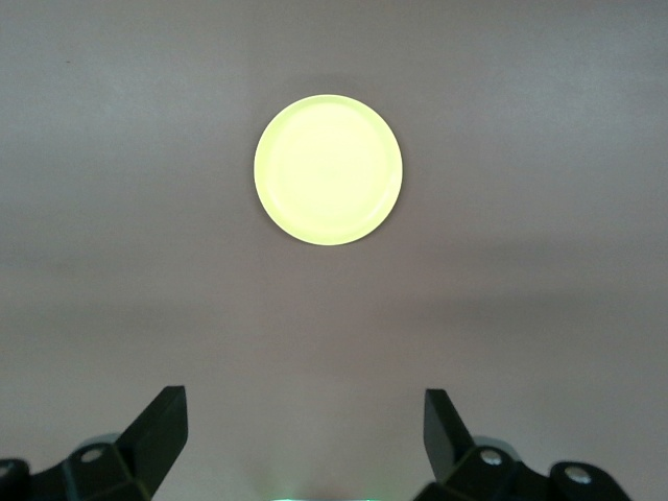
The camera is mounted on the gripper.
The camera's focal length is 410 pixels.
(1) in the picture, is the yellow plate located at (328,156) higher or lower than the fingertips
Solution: higher
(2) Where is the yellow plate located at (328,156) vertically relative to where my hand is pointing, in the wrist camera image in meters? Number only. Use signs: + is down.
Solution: -0.14
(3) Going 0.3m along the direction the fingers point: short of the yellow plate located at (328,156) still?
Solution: yes
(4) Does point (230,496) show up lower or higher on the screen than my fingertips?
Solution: lower
